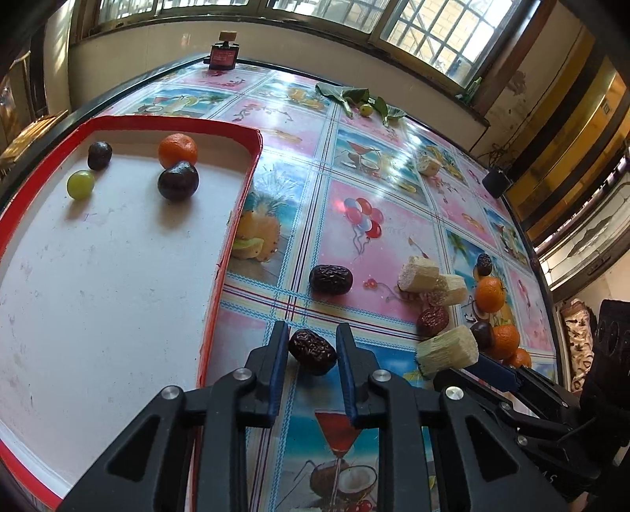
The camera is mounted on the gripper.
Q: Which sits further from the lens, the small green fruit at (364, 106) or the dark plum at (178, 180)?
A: the small green fruit
